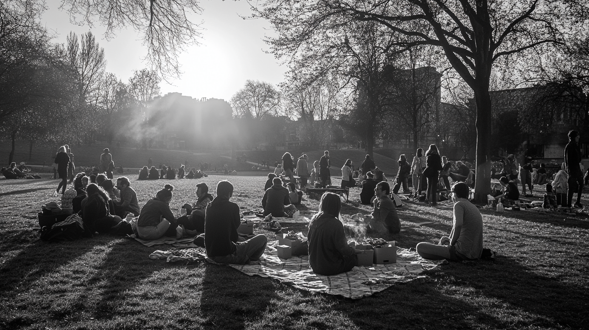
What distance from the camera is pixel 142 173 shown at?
26.3 metres

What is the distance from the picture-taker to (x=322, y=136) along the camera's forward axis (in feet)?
237

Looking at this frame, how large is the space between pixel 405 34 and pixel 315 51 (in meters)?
3.07

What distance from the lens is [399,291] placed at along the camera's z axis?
4774 millimetres

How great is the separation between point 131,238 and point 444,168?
13.2m

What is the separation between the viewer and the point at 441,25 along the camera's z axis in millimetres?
14639

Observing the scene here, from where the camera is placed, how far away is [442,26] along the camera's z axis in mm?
14732

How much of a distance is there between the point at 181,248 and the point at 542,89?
18059 millimetres

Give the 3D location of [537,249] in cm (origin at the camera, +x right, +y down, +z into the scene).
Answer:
(423, 147, 701)

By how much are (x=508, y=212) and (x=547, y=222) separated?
1938 mm

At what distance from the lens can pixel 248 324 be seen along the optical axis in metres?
3.78

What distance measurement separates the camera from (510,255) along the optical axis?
21.7 ft

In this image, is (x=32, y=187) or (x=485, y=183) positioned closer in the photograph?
(x=485, y=183)

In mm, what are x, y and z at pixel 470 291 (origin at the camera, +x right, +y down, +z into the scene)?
(2061, 1486, 4714)

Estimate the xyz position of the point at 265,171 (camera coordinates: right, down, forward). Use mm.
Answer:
(-3124, 732, 43629)

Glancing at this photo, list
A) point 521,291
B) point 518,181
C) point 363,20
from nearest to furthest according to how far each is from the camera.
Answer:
point 521,291
point 363,20
point 518,181

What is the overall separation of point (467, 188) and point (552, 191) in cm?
849

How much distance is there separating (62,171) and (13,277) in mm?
11373

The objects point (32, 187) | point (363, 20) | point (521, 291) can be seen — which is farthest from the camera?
point (32, 187)

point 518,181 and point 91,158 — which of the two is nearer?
point 518,181

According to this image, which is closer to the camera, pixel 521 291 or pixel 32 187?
pixel 521 291

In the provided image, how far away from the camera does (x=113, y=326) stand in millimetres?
3679

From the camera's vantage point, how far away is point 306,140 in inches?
2768
